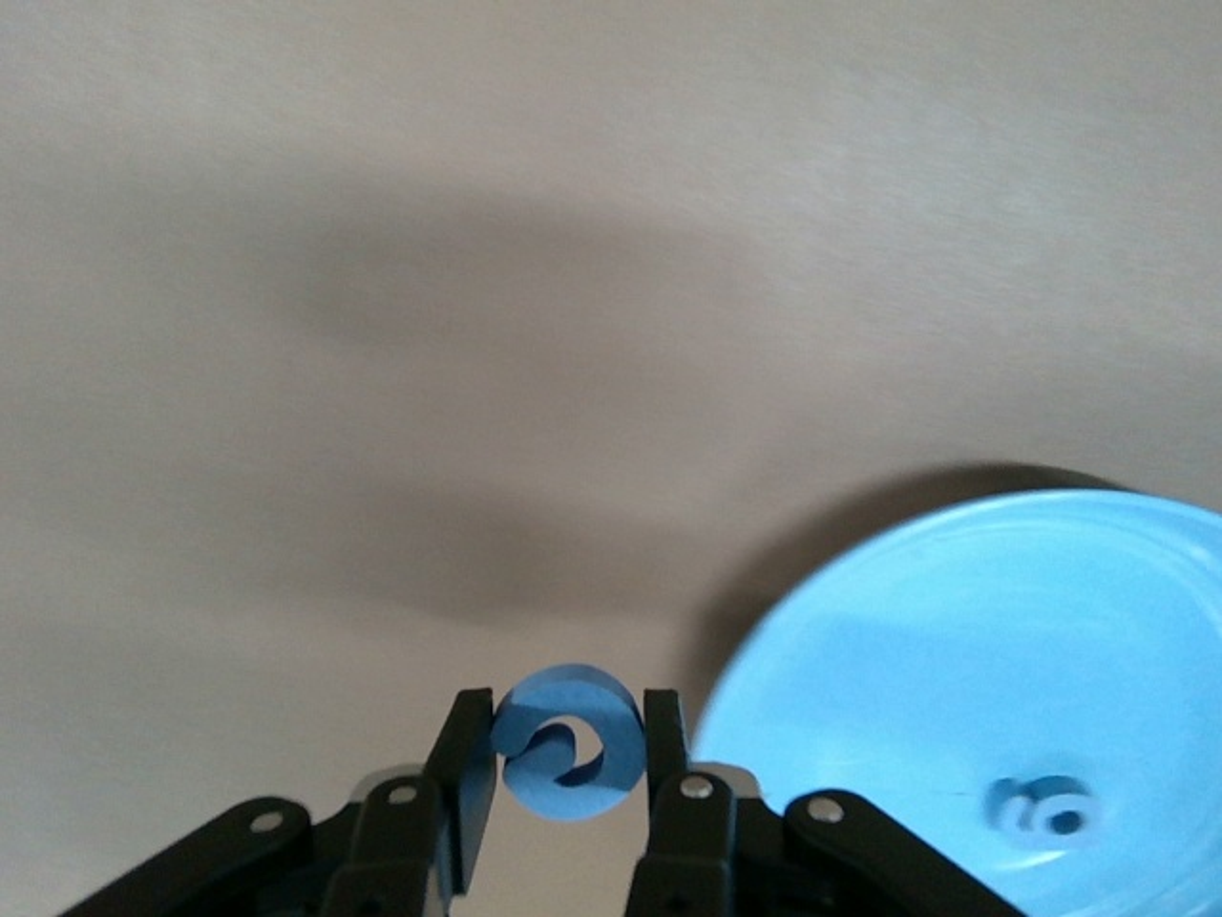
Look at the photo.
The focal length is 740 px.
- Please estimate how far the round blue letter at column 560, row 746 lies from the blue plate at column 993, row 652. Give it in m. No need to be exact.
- 0.15 m
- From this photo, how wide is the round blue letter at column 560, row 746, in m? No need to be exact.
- 0.03 m
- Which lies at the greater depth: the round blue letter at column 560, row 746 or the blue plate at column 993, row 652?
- the blue plate
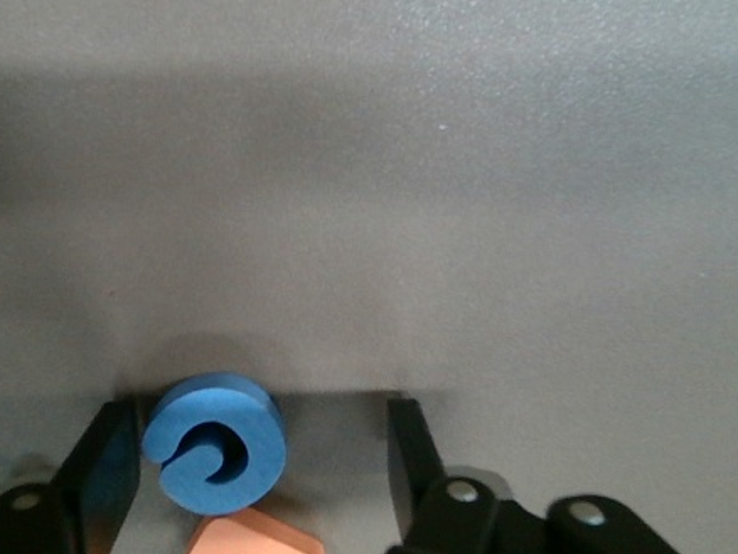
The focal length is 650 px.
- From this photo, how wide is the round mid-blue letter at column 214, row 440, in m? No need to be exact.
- 0.03 m
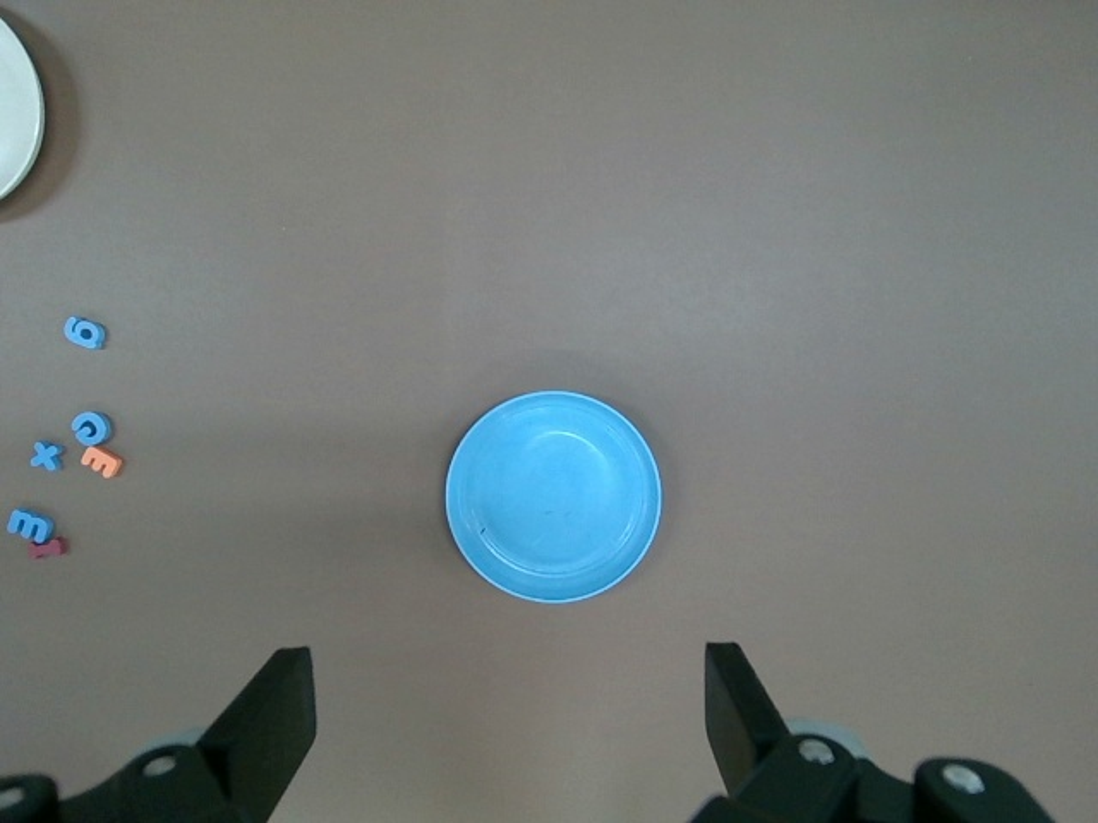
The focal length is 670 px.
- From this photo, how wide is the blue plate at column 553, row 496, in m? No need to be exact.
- 0.20 m
